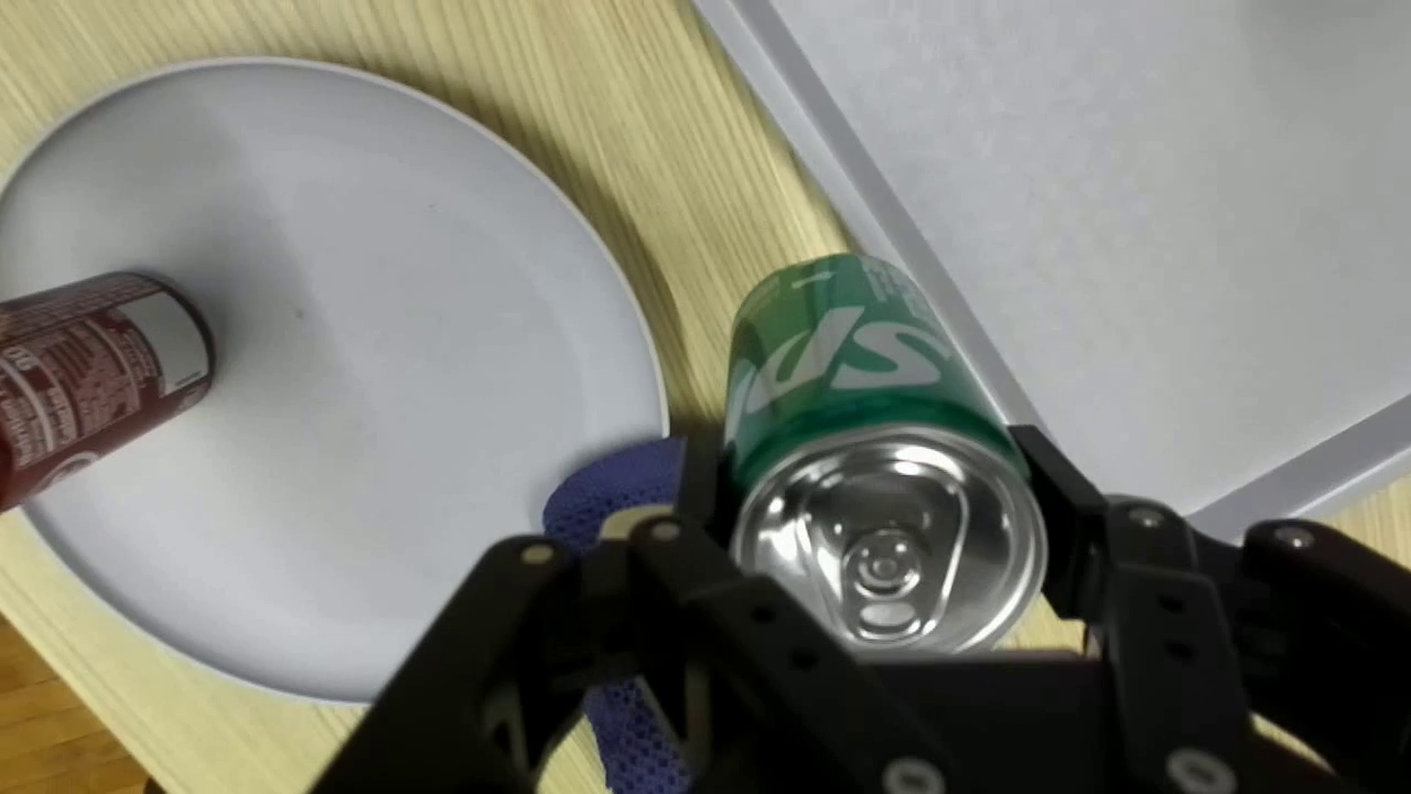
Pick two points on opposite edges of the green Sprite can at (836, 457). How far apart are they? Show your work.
Physical size: about 5.0 cm
Endpoints: (726, 464), (1015, 446)
Apparent size = sqrt((1015 - 726)^2 + (464 - 446)^2) = 290 px
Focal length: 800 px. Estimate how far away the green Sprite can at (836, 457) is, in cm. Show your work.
Depth = focal length * physical size / apparent size = 800 * 5.0 / 290 = 13.8 cm
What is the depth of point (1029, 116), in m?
0.276
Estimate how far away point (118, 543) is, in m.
0.337
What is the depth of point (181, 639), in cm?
34.7
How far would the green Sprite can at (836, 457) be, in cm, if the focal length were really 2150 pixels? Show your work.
Depth = focal length * physical size / apparent size = 2150 * 5.0 / 290 = 37.1 cm
